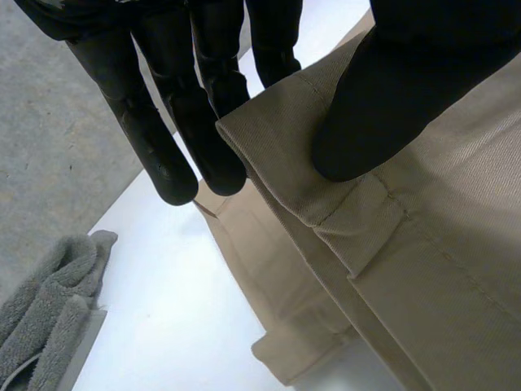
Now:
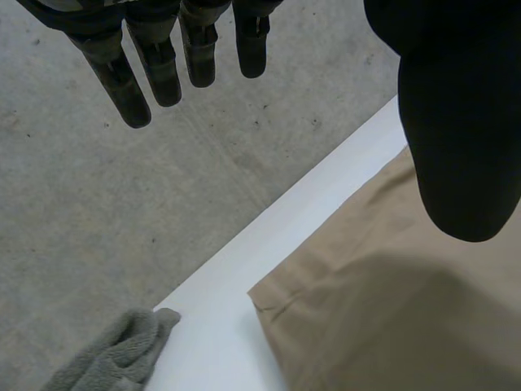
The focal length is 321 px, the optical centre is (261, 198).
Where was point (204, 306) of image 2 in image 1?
[139, 222]
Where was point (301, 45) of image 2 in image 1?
out of view
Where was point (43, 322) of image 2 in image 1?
out of view
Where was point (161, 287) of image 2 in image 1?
[91, 211]
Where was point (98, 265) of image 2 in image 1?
[14, 200]
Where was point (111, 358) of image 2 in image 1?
[56, 282]
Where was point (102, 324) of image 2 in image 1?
[37, 256]
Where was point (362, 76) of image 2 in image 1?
out of view
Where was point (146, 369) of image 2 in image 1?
[93, 285]
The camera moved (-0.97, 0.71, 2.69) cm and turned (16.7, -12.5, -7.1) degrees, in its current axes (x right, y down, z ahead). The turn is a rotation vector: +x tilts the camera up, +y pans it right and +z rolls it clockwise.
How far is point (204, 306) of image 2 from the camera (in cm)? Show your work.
Match in image 1: (139, 222)
Lens distortion: small
Corrected for the turn = (139, 222) rotated by (-16.7, 12.5, 7.1) degrees = (202, 305)
Parallax in x = 202 - 204 = -2 px, too small to triangulate
Depth by eye ≈ 44.4 cm
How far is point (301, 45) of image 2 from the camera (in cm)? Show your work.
Match in image 1: out of view, so can't triangulate
Depth by eye ≈ 69.1 cm
